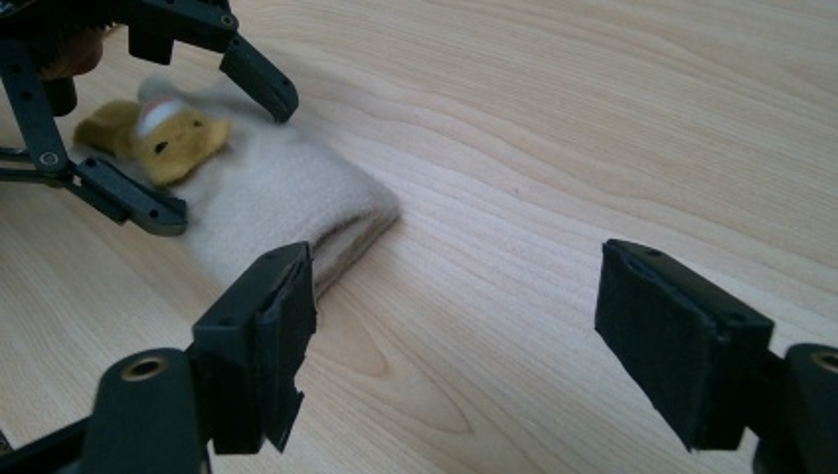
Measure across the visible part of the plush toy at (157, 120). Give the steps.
Actual size ≈ 3.0 cm
Edges: (138, 162), (168, 97)
Size in pixels = √((168 - 138)² + (162 - 97)²) = 72 px
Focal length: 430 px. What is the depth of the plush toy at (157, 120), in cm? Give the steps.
Depth = focal length · actual size / size in pixels = 430 · 3.0 / 72 = 17.9 cm
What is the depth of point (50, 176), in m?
0.151
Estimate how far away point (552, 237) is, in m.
0.193
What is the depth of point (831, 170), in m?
0.188
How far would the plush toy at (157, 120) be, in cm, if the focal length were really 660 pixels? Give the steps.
Depth = focal length · actual size / size in pixels = 660 · 3.0 / 72 = 27.5 cm
